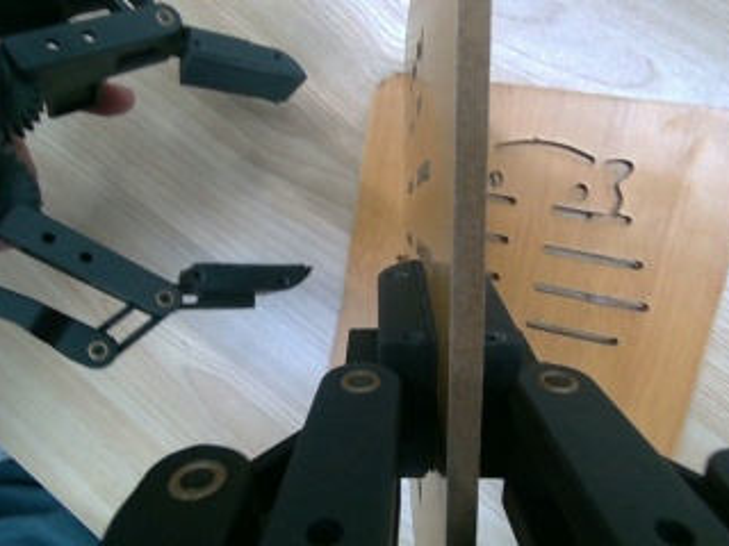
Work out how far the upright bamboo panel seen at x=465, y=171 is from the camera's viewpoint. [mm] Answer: Somewhere near 64 mm.
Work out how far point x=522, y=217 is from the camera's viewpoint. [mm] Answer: Somewhere near 185 mm.
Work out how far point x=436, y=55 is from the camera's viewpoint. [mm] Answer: Somewhere near 82 mm.
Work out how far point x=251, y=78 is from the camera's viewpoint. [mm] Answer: Somewhere near 178 mm.
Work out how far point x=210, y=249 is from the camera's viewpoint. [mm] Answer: Somewhere near 242 mm.
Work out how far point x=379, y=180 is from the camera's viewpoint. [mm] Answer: Somewhere near 202 mm.
